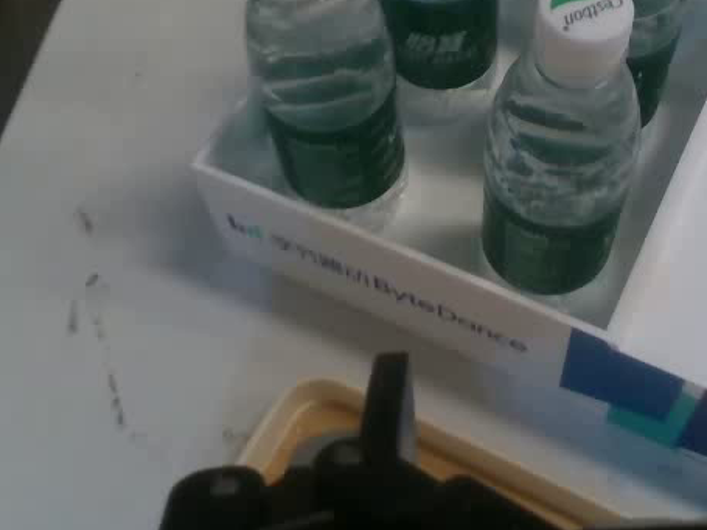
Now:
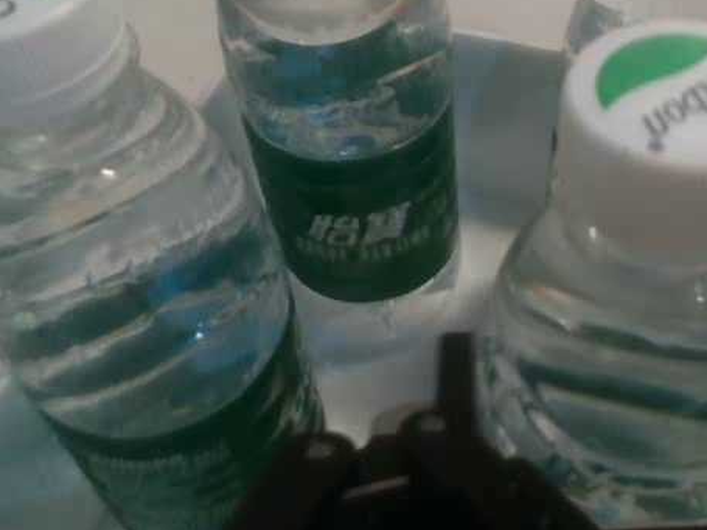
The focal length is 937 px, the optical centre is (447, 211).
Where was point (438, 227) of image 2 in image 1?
[483, 48]
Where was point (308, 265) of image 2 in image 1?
[403, 62]
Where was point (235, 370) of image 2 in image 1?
[363, 106]
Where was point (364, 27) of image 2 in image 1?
out of view
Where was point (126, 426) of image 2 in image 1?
[310, 125]
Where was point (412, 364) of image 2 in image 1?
[458, 132]
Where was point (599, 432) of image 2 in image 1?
[527, 146]
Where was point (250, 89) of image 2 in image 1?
out of view
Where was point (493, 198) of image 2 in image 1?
[527, 34]
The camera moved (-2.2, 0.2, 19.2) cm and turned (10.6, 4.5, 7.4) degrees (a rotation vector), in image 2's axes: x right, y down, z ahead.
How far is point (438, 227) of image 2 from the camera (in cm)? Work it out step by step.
Same point in image 1: (483, 48)
Lens distortion: small
Without the rotation = (483, 48) rotated by (-10.6, -4.5, -7.4) degrees = (399, 224)
Parallax in x = 399 - 438 = -39 px
Pixels from centre = 399 - 447 = -48 px
Depth = (focal length * move right - pixels from centre * move ahead) / parallax = (937 * (-2.2) - (-48) * 19.2) / (-39) = (-2061.4 - (-921.6)) / (-39) = -1139.8 / (-39) = 29.2 cm
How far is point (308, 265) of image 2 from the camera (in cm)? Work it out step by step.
Same point in image 1: (403, 62)
Lens distortion: small
Without the rotation = (403, 62) rotated by (-10.6, -4.5, -7.4) degrees = (322, 247)
Parallax in y = 247 - 265 = -18 px
Pixels from centre = 247 - 211 = 36 px
Depth = (focal length * move down - pixels from centre * move ahead) / parallax = (937 * 0.2 - 36 * 19.2) / (-18) = (187.4 - 691.2) / (-18) = -503.8 / (-18) = 28.0 cm
